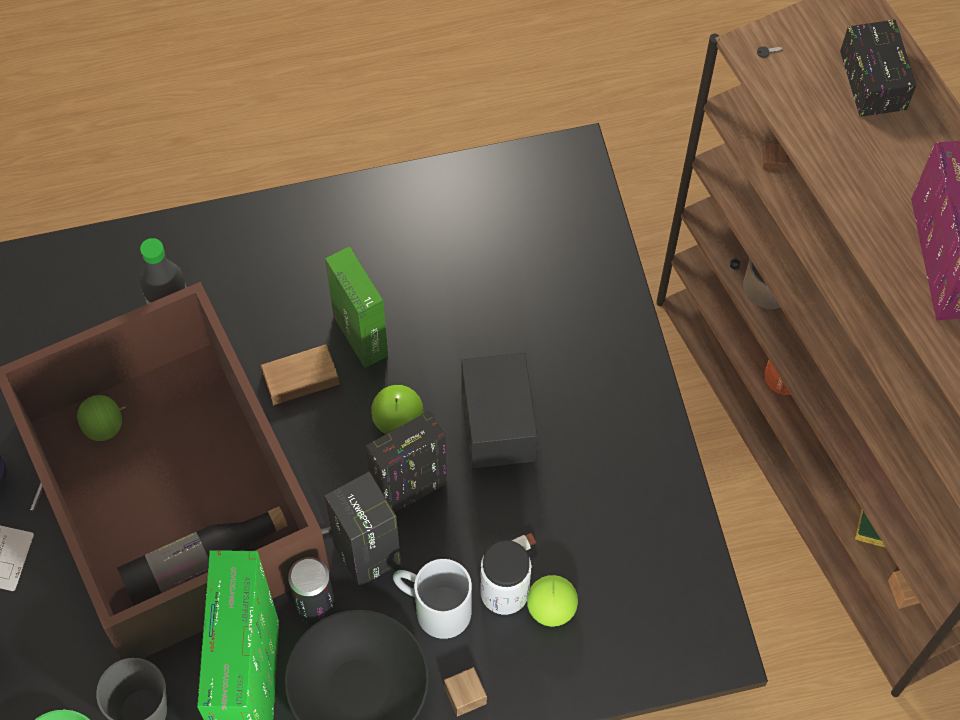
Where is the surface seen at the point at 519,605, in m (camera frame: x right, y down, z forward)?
(0.053, 0.330, 2.583)

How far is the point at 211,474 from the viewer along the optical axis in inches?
105.68

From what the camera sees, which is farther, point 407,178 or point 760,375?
point 760,375

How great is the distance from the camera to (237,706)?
225.0 centimetres

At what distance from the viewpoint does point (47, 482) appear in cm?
250.0

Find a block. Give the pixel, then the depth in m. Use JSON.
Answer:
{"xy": [300, 374], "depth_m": 2.719}

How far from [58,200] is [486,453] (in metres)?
1.48

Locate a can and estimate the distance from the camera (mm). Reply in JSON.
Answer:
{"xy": [311, 589], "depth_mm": 2479}

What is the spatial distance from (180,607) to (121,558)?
194 mm

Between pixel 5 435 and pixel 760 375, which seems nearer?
pixel 5 435

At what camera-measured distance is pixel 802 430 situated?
3381mm

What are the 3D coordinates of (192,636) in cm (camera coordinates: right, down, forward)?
(-38.8, 37.3, 259.0)

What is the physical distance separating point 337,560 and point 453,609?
22.3cm

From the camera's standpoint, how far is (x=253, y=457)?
2.69m

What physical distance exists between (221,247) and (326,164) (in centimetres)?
100.8

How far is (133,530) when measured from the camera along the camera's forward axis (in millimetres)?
2649

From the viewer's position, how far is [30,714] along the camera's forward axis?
2.54 meters

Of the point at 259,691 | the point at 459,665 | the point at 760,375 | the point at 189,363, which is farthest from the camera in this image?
the point at 760,375

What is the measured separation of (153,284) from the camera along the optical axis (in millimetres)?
2629
